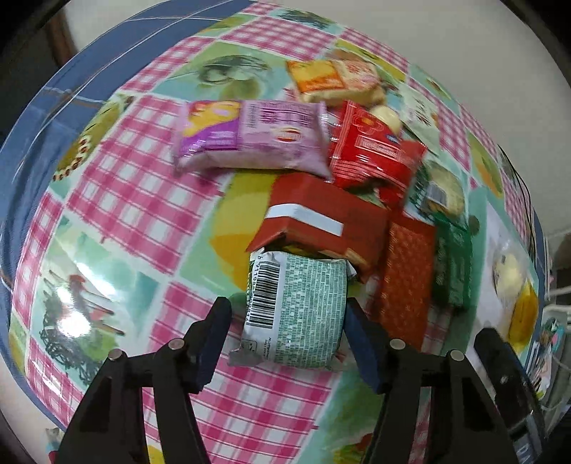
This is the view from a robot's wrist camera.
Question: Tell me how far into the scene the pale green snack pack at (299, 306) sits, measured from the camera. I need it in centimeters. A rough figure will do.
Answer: 11 cm or so.

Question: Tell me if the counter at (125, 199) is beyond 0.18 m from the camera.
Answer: nope

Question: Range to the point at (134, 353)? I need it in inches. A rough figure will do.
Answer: Somewhere near 4 in.

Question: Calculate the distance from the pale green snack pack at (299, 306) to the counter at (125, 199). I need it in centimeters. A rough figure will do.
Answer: 14 cm or so.

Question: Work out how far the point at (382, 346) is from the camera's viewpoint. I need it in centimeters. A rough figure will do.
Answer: 7 cm, roughly.

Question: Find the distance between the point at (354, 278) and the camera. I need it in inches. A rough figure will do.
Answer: Maybe 6 in.

